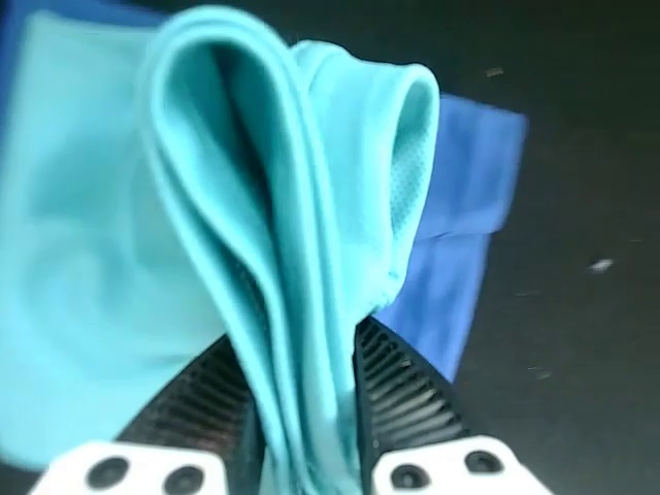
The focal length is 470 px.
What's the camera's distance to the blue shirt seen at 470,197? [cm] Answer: 22.1
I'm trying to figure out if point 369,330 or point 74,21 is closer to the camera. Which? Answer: point 369,330
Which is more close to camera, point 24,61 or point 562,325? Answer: point 24,61
